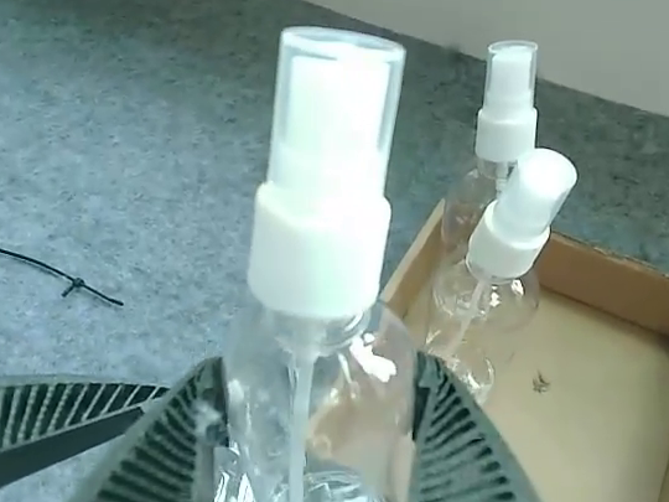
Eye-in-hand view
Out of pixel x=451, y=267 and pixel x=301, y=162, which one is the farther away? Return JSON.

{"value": "pixel x=451, y=267"}

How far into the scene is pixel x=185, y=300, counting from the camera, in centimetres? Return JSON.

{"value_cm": 32.0}

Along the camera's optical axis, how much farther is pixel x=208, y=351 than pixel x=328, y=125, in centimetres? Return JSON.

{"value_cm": 22.5}

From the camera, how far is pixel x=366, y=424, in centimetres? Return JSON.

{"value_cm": 10.2}

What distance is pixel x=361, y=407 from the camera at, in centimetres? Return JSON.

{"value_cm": 10.0}

